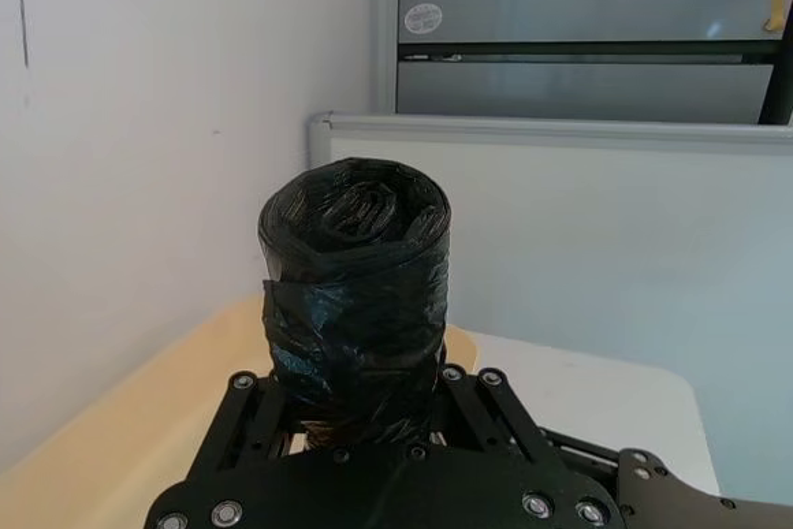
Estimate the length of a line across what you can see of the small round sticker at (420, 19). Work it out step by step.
Physical size ≈ 7.1 cm
Opposite edges: (405, 19), (442, 19)
Size in the image = 442 - 405 = 37 px
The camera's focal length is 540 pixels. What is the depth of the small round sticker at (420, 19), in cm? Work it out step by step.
Distance = focal length × physical size / size in the image = 540 × 7.1 / 37 = 103.6 cm
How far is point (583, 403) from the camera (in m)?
0.569
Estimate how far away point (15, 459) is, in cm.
40.7
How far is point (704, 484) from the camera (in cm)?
45.0
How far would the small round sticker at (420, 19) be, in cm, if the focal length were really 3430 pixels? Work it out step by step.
Distance = focal length × physical size / size in the image = 3430 × 7.1 / 37 = 658.2 cm
